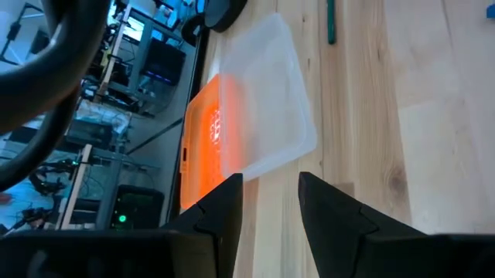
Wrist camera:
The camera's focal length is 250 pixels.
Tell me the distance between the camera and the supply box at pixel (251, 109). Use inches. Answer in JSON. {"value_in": 15.0}
